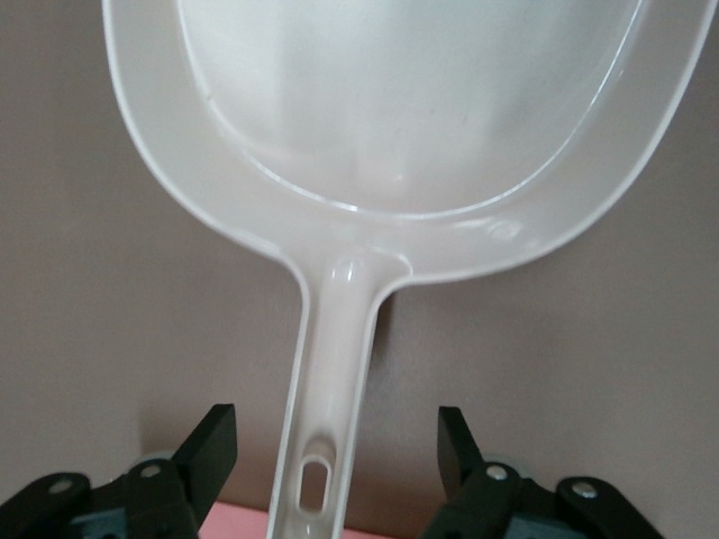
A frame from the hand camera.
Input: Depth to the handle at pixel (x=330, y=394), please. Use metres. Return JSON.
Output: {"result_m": 0.181}
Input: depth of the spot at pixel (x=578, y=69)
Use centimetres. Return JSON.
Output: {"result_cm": 19.3}
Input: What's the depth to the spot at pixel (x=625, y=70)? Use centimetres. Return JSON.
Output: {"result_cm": 18.7}
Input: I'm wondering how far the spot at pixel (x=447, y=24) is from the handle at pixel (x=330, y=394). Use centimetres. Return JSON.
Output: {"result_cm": 17.0}
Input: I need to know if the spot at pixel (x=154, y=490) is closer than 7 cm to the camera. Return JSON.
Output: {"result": false}
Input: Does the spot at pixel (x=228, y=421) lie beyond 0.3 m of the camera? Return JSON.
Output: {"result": false}
